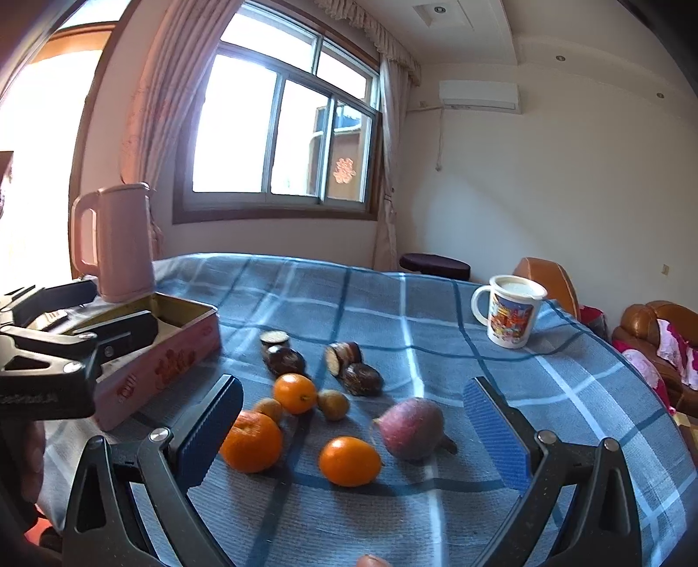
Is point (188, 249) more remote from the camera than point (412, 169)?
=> no
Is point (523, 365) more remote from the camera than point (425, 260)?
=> no
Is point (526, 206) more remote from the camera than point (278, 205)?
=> yes
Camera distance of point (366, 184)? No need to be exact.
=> Close to 227 cm.
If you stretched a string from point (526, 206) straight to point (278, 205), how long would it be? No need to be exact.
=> Best guess: 204 cm.
